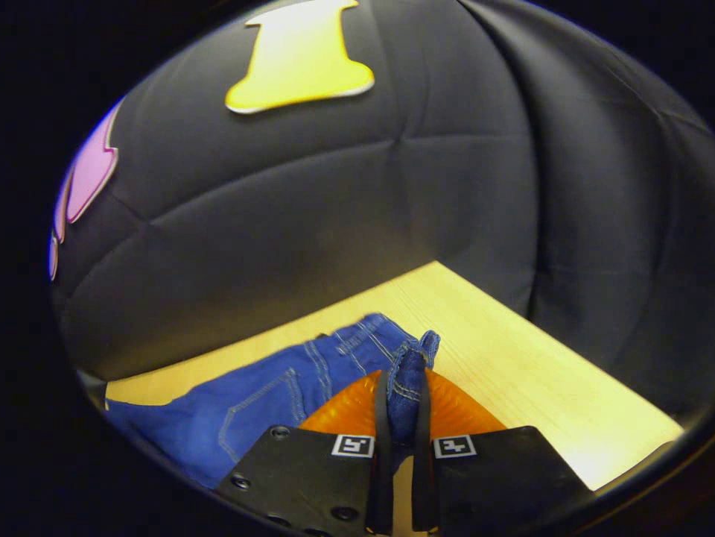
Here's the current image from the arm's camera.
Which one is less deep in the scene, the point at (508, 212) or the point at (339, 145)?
point at (339, 145)

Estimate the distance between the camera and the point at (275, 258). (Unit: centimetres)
26.2

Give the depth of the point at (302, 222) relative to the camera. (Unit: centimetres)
24.9

